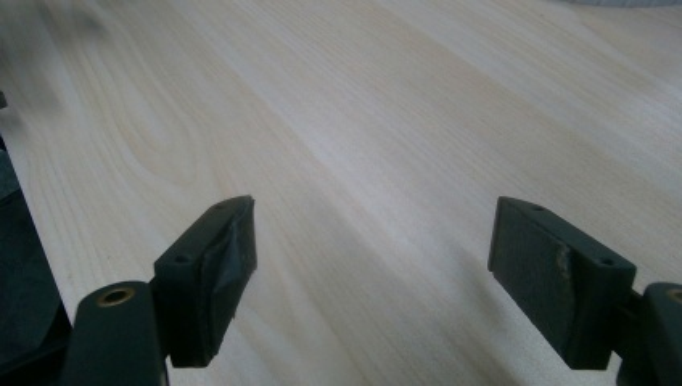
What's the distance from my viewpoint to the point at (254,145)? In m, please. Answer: Measured from the camera, the point at (254,145) is 0.151 m away.
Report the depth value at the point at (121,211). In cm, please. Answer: Along the camera's viewing axis, the point at (121,211) is 14.5 cm out.
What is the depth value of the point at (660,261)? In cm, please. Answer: The depth of the point at (660,261) is 11.3 cm.
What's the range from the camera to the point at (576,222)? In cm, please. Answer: In this image, the depth of the point at (576,222) is roughly 12.1 cm.
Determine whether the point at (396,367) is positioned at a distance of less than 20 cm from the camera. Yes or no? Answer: Yes.
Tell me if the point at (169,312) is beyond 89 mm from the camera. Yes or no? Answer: No.
